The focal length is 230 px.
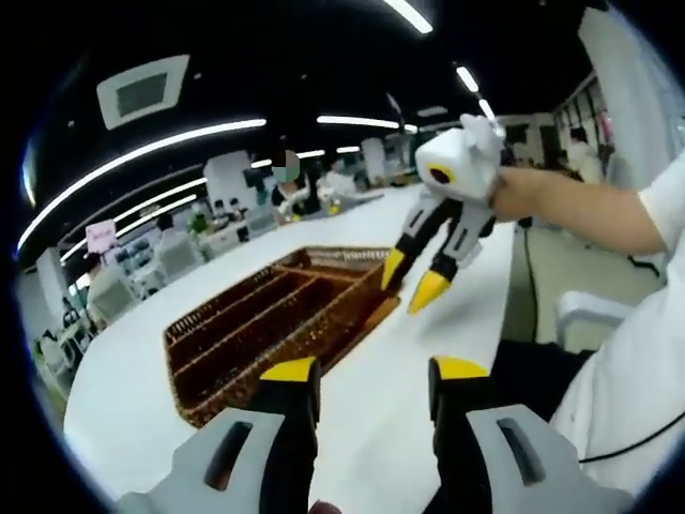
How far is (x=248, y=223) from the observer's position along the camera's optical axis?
251.0cm

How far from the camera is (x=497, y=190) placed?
206mm

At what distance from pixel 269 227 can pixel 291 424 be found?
2.931 meters

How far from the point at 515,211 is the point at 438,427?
0.791 ft

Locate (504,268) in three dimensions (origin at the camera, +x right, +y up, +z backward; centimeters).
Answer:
(21.7, -0.7, -30.5)

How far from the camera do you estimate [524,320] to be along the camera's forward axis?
100.0 cm

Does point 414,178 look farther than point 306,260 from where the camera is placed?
Yes

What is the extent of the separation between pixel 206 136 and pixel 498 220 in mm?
3983

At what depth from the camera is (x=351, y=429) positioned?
143 millimetres

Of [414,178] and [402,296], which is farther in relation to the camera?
[414,178]

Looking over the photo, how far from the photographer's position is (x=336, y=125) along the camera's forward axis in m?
3.403

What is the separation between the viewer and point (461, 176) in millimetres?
181

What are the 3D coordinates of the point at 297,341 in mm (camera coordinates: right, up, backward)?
(-64, -72, -198)

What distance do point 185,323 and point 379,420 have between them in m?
0.346

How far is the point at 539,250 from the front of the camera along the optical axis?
5.379 ft

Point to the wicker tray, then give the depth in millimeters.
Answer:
[273,321], 261 millimeters

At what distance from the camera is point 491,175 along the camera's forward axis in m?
0.181

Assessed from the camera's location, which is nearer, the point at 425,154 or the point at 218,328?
the point at 425,154
